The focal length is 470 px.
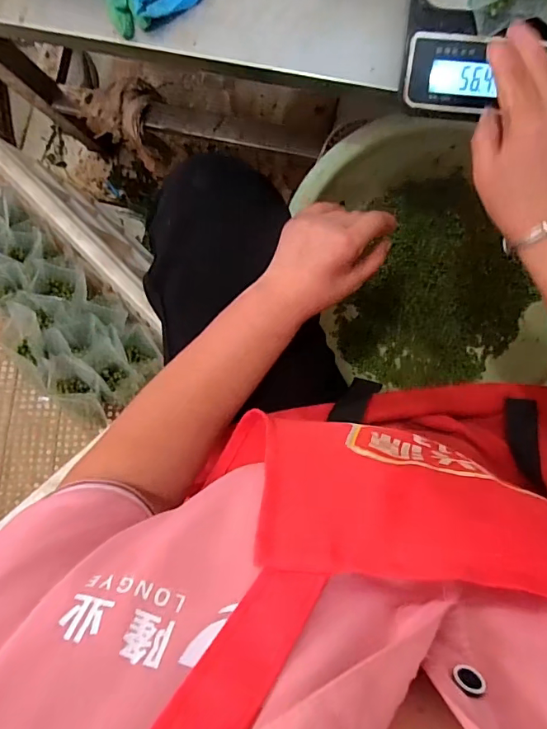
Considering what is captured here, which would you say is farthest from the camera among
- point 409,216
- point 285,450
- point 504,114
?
point 409,216

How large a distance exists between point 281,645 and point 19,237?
627mm

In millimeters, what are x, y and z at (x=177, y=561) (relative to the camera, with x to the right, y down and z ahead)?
(-41, 84, 208)

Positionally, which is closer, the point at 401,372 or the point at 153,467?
the point at 153,467

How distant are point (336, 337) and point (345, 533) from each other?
45.9cm

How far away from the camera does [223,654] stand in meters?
0.182

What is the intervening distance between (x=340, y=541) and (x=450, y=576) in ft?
0.160

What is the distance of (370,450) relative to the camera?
29.5cm

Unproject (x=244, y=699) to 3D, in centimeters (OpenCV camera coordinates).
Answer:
(-1.0, 11.5, 17.0)

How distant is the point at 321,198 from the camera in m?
0.570

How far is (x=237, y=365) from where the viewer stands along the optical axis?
0.373 m

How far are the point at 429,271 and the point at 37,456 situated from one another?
589 mm

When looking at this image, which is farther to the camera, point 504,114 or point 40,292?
point 40,292

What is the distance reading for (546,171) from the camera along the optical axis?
29.6 cm

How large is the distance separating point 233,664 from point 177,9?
53.2cm

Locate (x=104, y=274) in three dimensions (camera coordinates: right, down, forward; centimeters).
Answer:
(-20.8, -11.3, 58.1)

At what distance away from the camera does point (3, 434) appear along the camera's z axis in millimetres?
652

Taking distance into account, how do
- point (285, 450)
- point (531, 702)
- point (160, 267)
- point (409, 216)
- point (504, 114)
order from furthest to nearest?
point (409, 216) → point (160, 267) → point (504, 114) → point (285, 450) → point (531, 702)

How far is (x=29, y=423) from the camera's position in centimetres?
66.0

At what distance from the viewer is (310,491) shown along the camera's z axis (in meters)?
0.242

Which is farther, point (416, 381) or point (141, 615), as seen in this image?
point (416, 381)

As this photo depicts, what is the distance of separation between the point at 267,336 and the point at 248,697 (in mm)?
251

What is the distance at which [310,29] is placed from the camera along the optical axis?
43.3 centimetres
